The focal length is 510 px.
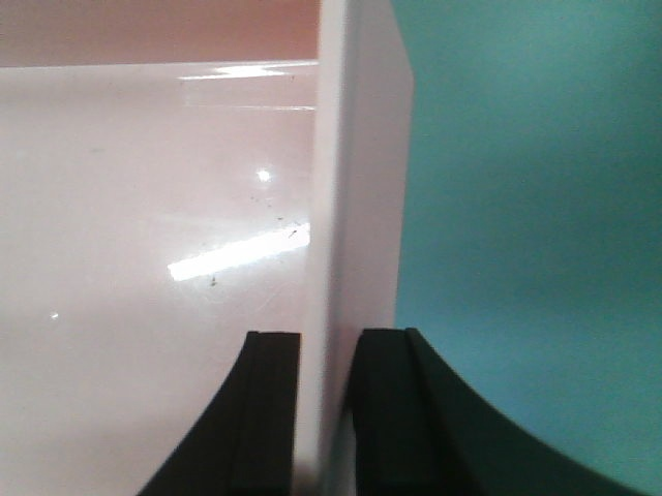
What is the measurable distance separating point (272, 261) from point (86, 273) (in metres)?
0.08

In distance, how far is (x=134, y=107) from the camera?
0.676ft

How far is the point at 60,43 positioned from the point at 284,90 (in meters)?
0.09

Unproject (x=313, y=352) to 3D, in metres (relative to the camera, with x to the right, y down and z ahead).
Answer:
(-0.003, 0.020, 0.084)

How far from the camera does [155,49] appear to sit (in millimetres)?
192

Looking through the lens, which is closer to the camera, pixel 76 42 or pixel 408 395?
pixel 408 395

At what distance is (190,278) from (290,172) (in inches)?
2.30

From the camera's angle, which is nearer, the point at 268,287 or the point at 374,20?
the point at 374,20

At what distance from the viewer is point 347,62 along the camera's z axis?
92 millimetres

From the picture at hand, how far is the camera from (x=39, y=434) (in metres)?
0.22

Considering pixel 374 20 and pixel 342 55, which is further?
pixel 374 20

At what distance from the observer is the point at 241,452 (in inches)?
2.81

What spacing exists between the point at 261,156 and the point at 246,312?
0.200 ft

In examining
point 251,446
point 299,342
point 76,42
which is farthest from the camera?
point 76,42

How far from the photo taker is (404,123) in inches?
6.89

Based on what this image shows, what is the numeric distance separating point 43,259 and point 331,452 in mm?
180

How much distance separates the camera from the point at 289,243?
197 mm

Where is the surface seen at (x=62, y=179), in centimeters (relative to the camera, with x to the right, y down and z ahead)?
(-11.2, -2.1, 21.3)

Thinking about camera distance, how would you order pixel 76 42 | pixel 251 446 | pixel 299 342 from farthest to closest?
pixel 76 42
pixel 299 342
pixel 251 446

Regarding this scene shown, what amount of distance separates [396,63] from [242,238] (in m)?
0.09

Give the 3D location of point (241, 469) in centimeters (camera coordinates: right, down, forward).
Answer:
(-1.2, 3.2, 6.8)

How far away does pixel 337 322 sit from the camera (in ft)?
0.30

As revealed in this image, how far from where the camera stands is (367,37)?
10.7 cm
